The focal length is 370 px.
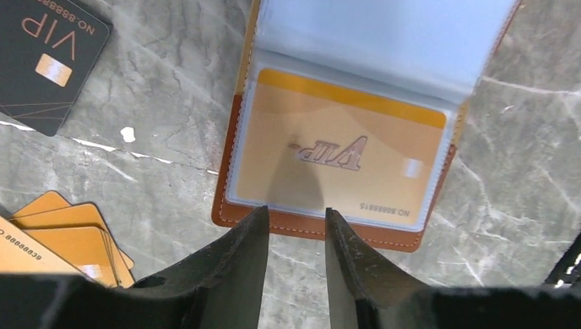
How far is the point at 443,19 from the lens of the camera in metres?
0.140

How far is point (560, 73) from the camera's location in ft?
0.543

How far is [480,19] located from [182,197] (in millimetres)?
151

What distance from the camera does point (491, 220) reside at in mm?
198

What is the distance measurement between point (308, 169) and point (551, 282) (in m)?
0.189

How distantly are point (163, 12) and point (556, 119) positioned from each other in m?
0.189

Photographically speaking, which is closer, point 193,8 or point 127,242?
point 193,8

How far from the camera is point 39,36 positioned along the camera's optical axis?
0.464 ft

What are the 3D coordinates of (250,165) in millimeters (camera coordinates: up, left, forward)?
(0, 17, 158)

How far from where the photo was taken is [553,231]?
205mm

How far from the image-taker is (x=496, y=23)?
0.142m

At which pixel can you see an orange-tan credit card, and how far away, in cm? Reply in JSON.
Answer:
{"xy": [339, 154], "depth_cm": 15.9}

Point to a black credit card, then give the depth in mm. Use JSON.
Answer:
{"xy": [26, 40], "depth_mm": 142}

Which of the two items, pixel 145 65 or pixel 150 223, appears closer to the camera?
pixel 145 65

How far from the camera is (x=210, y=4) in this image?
0.475ft

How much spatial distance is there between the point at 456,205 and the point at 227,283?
154 mm

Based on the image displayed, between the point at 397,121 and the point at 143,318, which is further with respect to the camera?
the point at 397,121

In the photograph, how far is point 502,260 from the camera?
0.212 meters

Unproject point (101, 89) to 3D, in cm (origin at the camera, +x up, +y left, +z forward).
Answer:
(3.1, 7.8, 15.5)
